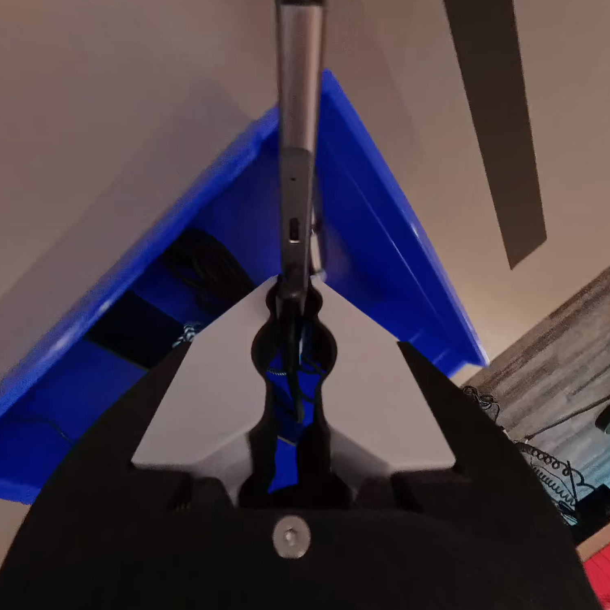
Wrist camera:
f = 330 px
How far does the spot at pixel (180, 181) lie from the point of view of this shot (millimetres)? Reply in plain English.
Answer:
The z-distance from the camera to the spot at pixel (180, 181) is 203 mm.
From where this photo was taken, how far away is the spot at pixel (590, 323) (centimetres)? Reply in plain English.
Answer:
The spot at pixel (590, 323) sits 191.8 cm from the camera.
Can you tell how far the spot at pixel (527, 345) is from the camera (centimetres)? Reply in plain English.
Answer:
The spot at pixel (527, 345) appears at a camera distance of 180.2 cm.
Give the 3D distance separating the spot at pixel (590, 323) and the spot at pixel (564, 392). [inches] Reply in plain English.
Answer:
Between the spot at pixel (590, 323) and the spot at pixel (564, 392), the distance is 23.9 in.
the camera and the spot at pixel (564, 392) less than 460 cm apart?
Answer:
Yes.
